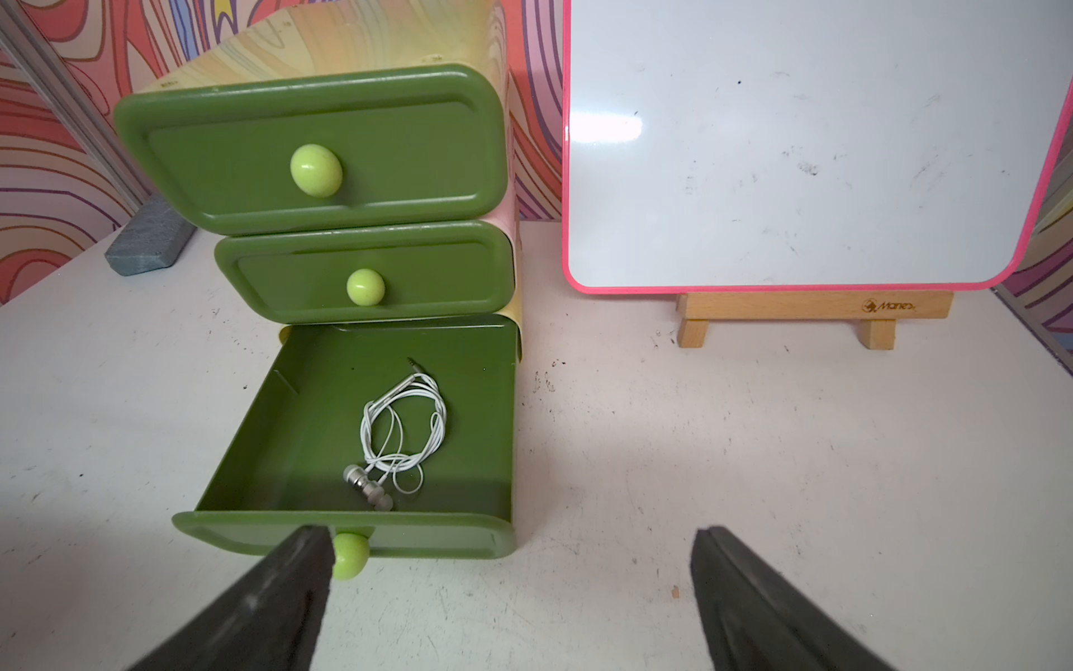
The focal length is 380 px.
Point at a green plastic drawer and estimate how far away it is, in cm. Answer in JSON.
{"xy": [445, 267], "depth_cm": 26.3}
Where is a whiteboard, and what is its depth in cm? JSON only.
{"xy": [825, 143], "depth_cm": 28.1}
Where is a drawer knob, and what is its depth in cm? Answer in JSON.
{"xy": [314, 164], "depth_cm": 20.1}
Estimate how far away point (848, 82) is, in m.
0.269
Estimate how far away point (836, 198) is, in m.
0.291
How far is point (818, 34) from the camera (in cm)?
26.3
